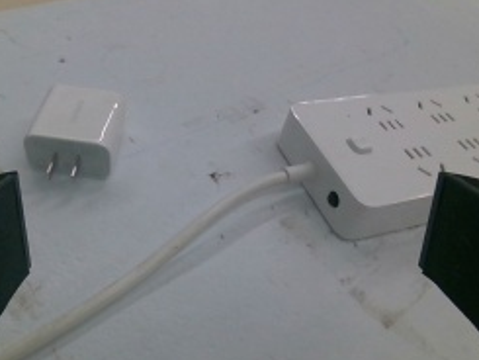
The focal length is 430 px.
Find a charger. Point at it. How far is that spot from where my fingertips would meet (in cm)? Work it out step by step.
Where the fingertips would meet: pixel (222, 212), depth: about 11.4 cm
Charger: pixel (75, 135), depth: about 22.4 cm
Forward = object depth - fingertip depth = 22.4 - 11.4 = 11.0 cm
Right of the fingertips: about -6.8 cm
Down from the fingertips: about -3.3 cm
Total distance = sqrt(forward^2 + right^2 + down^2) = sqrt(11.0^2 + (-6.8)^2 + (-3.3)^2) = 13.3 cm
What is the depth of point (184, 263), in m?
0.211
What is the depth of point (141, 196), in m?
0.238
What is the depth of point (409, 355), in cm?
19.3
